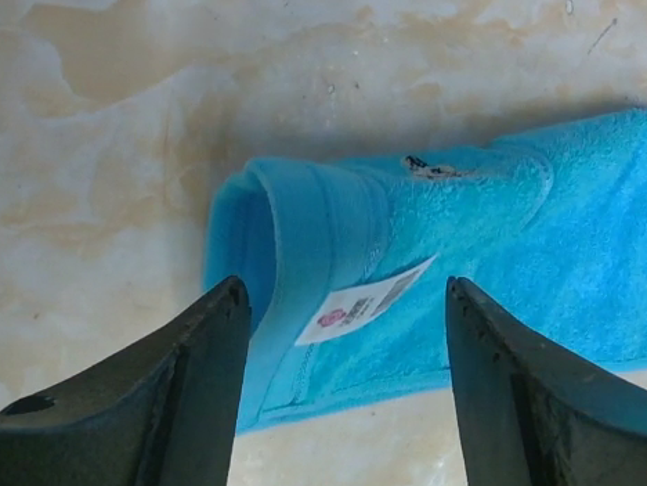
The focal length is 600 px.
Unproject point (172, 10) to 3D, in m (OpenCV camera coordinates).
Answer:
(-0.043, -0.066, 0.169)

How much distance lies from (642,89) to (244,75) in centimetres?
17.4

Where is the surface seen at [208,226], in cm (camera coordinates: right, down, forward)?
(-3.7, -0.6, 19.4)

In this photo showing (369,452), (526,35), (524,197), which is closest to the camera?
(524,197)

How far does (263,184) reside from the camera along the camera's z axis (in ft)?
0.516

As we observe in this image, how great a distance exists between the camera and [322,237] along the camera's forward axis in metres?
0.156

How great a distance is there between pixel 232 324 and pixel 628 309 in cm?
22.2

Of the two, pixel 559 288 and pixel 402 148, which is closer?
pixel 402 148

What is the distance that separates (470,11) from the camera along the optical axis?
0.204m

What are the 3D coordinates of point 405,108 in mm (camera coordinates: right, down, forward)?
(29, -47, 207)

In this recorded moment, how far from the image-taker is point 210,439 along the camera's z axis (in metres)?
0.108

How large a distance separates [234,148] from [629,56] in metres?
0.169

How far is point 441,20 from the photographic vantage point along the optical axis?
0.659 ft

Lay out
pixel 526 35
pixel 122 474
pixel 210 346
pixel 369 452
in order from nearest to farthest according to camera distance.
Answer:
pixel 122 474, pixel 210 346, pixel 526 35, pixel 369 452

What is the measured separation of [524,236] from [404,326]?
0.200 ft

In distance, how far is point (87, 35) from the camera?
6.41 inches

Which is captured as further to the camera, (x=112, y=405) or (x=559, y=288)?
(x=559, y=288)

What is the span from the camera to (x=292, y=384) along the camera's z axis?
0.678 feet

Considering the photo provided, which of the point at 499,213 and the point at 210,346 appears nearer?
the point at 210,346

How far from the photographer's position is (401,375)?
0.234 metres

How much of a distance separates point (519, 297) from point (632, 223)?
65 millimetres

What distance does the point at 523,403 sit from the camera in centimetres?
8.5

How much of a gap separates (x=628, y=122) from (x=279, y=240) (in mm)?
166
